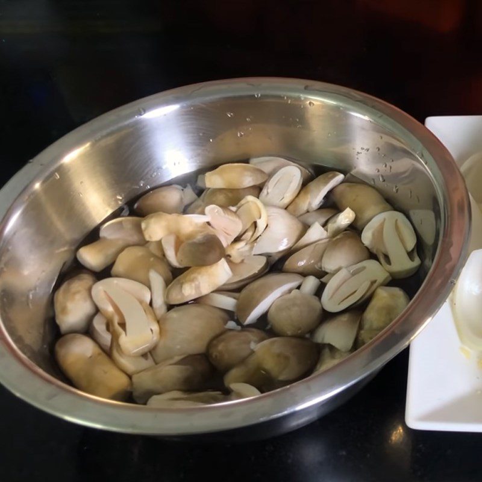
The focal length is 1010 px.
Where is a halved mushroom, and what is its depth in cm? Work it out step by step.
Location: (275, 363)
Endpoints: (224, 381), (317, 349)
Apparent size = √((317 − 224)² + (381 − 349)²) = 98 px
Actual size ≈ 4.8 cm
Depth = focal length × actual size ÷ apparent size = 1010 × 4.8 ÷ 98 = 49.5 cm
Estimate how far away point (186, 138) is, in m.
0.62
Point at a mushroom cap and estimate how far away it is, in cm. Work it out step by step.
Location: (264, 294)
Endpoints: (236, 315), (296, 274)
Apparent size = √((296 − 236)² + (315 − 274)²) = 73 px
Actual size ≈ 3.9 cm
Depth = focal length × actual size ÷ apparent size = 1010 × 3.9 ÷ 73 = 54.0 cm
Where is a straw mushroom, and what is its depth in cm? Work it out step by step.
Location: (188, 331)
Endpoints: (150, 352), (223, 311)
Apparent size = √((223 − 150)² + (352 − 311)²) = 84 px
Actual size ≈ 4.3 cm
Depth = focal length × actual size ÷ apparent size = 1010 × 4.3 ÷ 84 = 51.7 cm
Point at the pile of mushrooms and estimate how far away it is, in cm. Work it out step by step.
Location: (231, 287)
Endpoints: (56, 344), (412, 229)
Apparent size = √((412 − 56)² + (344 − 229)²) = 374 px
Actual size ≈ 20.2 cm
Depth = focal length × actual size ÷ apparent size = 1010 × 20.2 ÷ 374 = 54.6 cm
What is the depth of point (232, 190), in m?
0.61
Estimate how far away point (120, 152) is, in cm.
61.0
